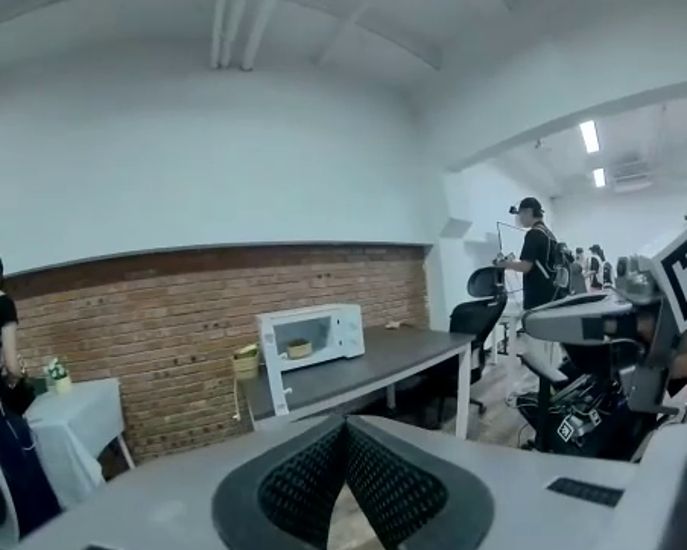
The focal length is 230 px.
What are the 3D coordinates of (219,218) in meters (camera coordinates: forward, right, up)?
(1.175, -0.678, 0.328)

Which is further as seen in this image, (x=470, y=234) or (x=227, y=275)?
(x=470, y=234)

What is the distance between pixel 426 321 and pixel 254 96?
230.3 centimetres

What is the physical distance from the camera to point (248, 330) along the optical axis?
51.54 inches

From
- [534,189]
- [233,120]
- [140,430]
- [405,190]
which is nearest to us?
[140,430]

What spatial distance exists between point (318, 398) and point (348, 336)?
1.300 feet

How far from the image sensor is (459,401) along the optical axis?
117.7 cm

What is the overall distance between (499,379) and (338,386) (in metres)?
2.131

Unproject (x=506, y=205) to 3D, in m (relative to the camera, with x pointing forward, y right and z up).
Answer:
(3.136, 2.518, 1.130)

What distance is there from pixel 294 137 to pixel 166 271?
3.824ft

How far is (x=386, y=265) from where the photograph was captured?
6.288 ft

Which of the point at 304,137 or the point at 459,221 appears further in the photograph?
the point at 459,221

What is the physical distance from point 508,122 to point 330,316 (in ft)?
6.560

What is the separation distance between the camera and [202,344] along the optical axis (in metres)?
1.161

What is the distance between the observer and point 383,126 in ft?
6.207

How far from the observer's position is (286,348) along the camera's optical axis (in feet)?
3.243

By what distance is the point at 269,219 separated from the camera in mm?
1320

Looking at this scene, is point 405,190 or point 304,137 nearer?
point 304,137

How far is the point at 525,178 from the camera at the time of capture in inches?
152.48

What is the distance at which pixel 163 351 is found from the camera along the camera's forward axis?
3.415 ft

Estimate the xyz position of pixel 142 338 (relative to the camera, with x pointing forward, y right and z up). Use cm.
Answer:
(99.1, -111.7, -31.9)

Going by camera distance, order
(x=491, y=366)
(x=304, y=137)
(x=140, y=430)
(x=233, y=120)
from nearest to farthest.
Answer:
(x=140, y=430)
(x=233, y=120)
(x=304, y=137)
(x=491, y=366)

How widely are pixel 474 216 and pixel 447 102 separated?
1286 mm
